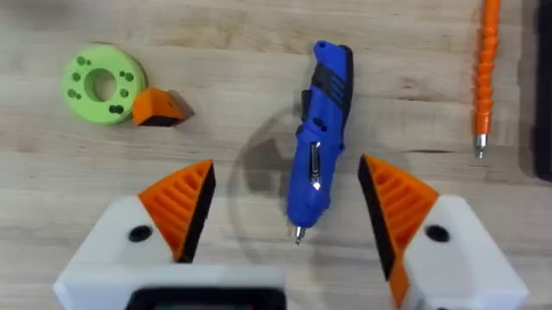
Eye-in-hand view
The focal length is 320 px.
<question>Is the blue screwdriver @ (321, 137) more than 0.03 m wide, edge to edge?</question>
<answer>Yes.</answer>
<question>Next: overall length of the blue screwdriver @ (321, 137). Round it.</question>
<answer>About 20 cm, I think.</answer>
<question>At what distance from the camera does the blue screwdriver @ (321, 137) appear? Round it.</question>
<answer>The blue screwdriver @ (321, 137) sits about 34 cm away.</answer>
